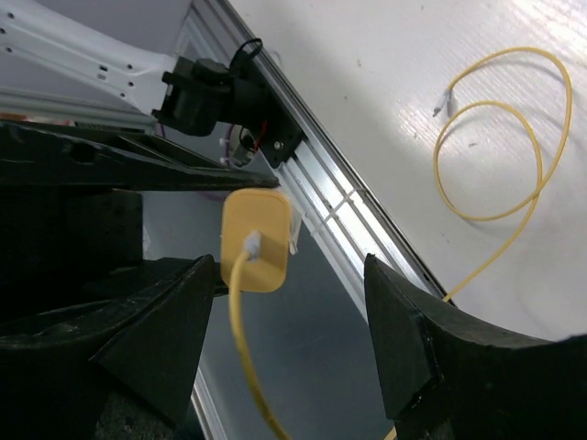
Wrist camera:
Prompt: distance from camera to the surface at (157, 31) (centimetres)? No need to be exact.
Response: Looks like 66 centimetres.

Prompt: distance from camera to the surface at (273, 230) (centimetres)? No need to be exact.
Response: Looks like 15 centimetres.

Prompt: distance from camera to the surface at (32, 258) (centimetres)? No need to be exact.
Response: Looks like 14 centimetres.

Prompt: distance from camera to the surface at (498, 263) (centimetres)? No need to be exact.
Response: Looks like 32 centimetres.

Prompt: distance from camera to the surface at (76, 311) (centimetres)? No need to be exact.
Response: Looks like 14 centimetres.

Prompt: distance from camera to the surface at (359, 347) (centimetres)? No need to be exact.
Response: Looks like 43 centimetres.

